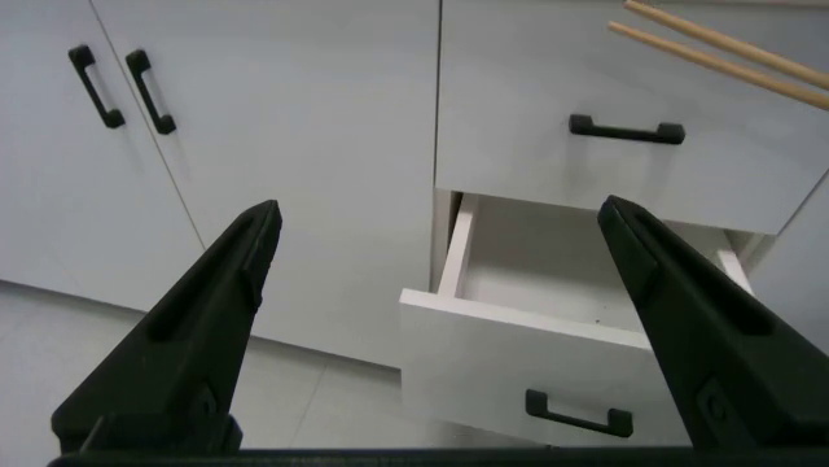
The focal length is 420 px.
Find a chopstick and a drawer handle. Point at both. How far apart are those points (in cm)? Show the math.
Chopstick: at (795, 91), depth ≈ 34.1 cm
Drawer handle: at (669, 135), depth ≈ 39.7 cm
Offset in the image plane ≈ 7.4 cm
Depth offset = 39.7 - 34.1 = 5.6 cm
Distance = sqrt(offset in the image plane^2 + depth offset^2) = sqrt(7.4^2 + 5.6^2) = 9.3 cm
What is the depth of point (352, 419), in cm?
83.1
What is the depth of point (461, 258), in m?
0.487
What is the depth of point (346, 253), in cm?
62.9
